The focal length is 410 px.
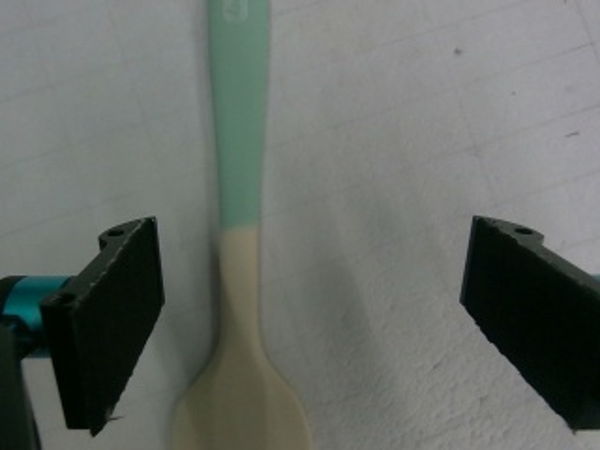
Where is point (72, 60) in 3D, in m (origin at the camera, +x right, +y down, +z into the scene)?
(-0.070, -0.051, 0.120)

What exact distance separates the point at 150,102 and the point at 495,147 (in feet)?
0.357

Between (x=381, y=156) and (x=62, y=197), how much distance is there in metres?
0.099

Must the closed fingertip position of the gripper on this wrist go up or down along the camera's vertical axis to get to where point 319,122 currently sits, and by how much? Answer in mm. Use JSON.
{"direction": "up", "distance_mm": 38}

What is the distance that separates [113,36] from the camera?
0.400ft

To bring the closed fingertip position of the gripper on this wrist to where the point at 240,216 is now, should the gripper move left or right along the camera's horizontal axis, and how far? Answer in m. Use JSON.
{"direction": "left", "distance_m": 0.018}

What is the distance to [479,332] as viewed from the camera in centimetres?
12.9

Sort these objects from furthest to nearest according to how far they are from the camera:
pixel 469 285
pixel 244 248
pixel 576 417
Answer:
1. pixel 244 248
2. pixel 469 285
3. pixel 576 417

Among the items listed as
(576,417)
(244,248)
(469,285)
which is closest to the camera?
(576,417)

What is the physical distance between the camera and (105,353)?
0.219 feet

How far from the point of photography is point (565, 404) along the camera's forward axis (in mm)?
70

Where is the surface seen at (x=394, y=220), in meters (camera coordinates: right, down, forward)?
(0.029, -0.001, 0.128)

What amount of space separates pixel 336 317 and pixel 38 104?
112 mm

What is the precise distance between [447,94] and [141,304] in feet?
0.361

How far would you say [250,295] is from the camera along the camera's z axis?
122mm

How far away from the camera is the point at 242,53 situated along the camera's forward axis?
126mm

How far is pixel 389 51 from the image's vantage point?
0.131m

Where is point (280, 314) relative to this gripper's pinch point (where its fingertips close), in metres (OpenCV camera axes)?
(-0.006, 0.020, 0.010)

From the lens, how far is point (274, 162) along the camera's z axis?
0.125 metres

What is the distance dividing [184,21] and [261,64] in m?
0.028

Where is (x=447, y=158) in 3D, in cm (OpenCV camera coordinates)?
(4.6, -2.1, 13.1)

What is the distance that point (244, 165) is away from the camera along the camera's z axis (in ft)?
0.408

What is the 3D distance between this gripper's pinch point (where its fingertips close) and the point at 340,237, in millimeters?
18

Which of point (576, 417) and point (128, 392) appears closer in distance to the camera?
point (576, 417)

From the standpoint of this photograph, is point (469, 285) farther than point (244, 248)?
No

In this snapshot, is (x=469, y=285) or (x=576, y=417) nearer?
(x=576, y=417)
